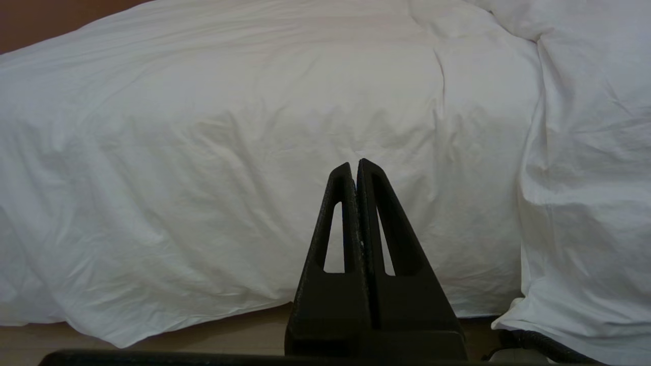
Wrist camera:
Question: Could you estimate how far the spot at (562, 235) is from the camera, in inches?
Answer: 19.8 inches

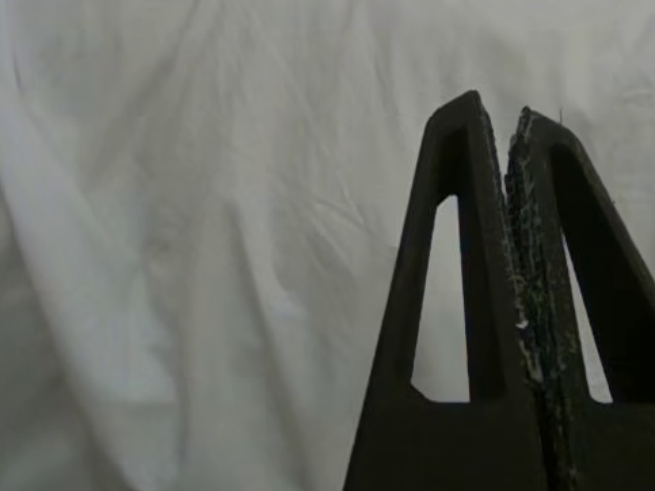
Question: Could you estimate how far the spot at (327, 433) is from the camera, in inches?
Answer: 21.9 inches

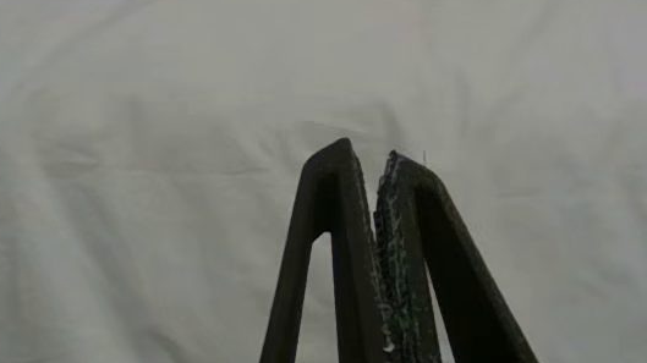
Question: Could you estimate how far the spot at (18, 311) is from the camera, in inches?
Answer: 19.7 inches

